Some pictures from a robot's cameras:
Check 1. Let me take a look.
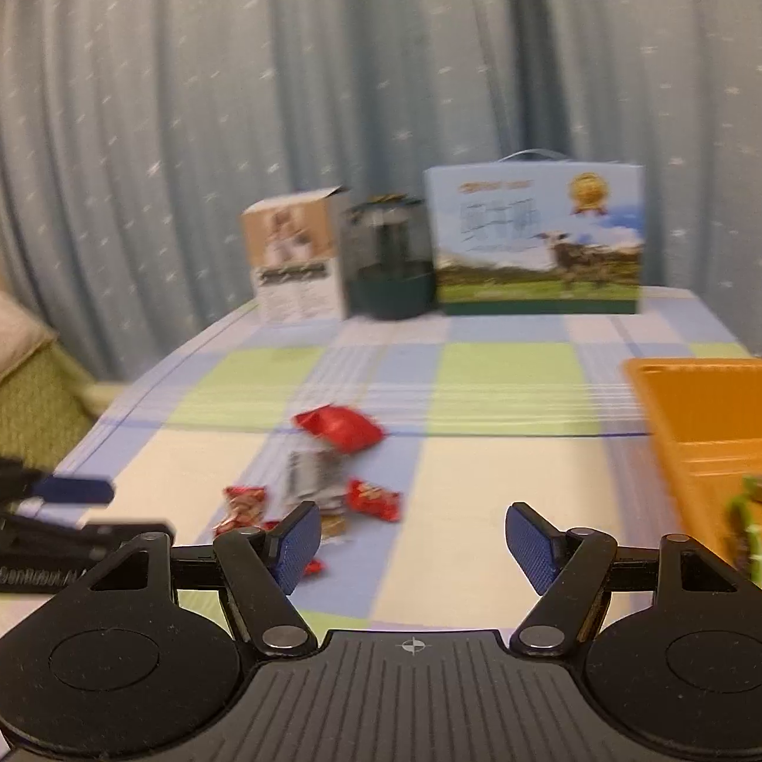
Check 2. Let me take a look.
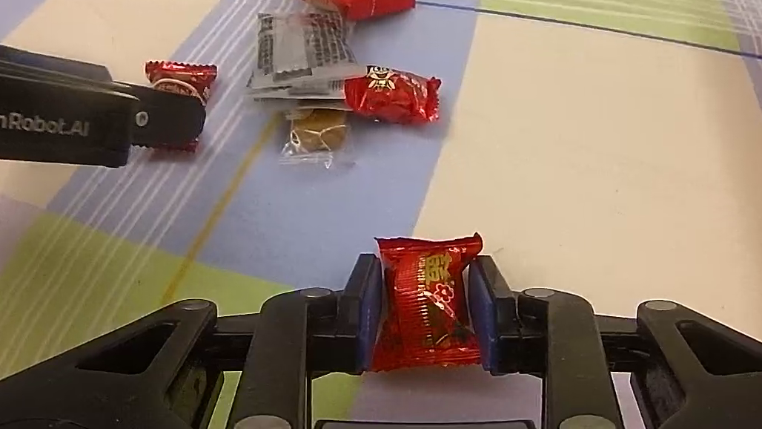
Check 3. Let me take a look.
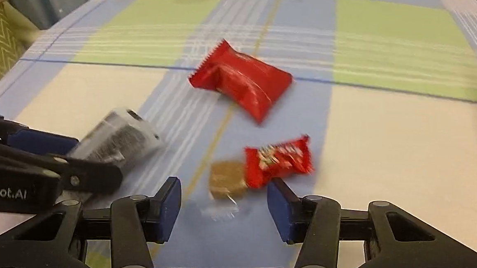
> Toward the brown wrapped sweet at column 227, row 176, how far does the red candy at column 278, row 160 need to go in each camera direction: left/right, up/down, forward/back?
left: 0.028m, down: 0.010m, forward: 0.003m
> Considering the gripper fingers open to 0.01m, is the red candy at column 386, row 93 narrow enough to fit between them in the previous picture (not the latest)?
no
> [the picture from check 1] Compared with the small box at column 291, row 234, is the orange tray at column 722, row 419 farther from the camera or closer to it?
closer
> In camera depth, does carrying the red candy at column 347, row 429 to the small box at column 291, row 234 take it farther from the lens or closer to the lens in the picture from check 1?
farther
